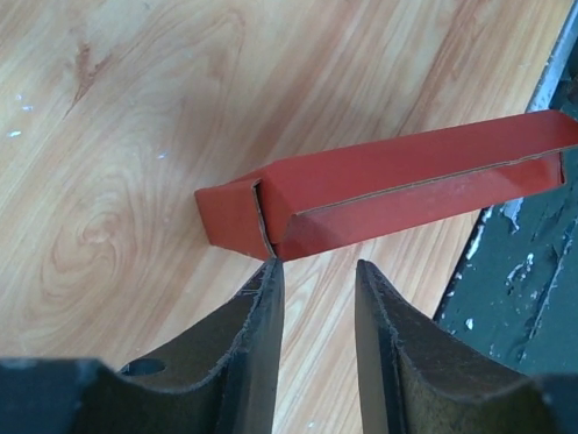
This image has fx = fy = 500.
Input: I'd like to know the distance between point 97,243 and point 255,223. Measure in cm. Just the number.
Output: 8.4
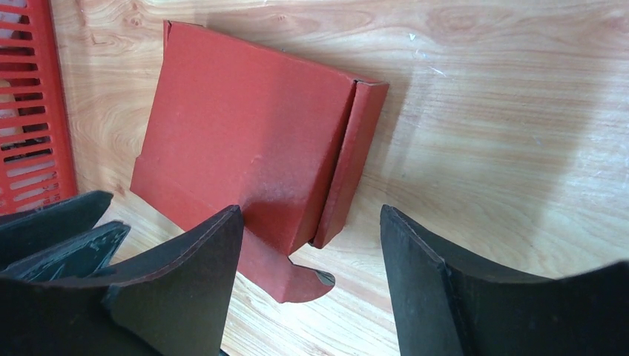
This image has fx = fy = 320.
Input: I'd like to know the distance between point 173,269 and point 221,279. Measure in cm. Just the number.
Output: 4.1
